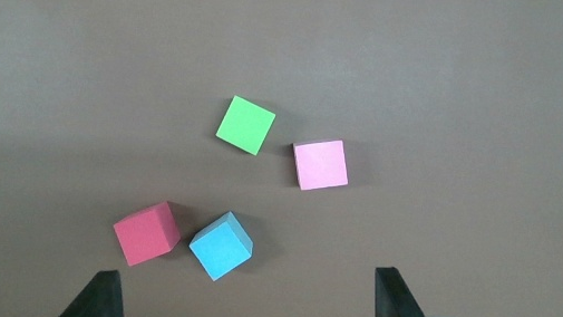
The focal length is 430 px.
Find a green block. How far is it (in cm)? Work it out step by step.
Position in the image: (246, 122)
Edge pixels: (225, 115), (266, 135)
Apparent size = sqrt((266 - 225)^2 + (135 - 115)^2) = 46 px
Real size ≈ 5.8 cm
Distance from the camera = focal length * real size / apparent size = 430 * 5.8 / 46 = 54.2 cm
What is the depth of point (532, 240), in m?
0.622
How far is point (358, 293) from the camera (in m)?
0.626
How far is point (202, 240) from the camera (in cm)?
56.6
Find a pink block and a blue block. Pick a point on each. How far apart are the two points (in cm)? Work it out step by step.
Pink block: at (147, 233), depth ≈ 56.7 cm
Blue block: at (222, 245), depth ≈ 56.5 cm
Offset across the image ≈ 10.0 cm
Depth offset = 56.7 - 56.5 = 0.2 cm
Distance = sqrt(offset across the image^2 + depth offset^2) = sqrt(10.0^2 + 0.2^2) = 10.0 cm
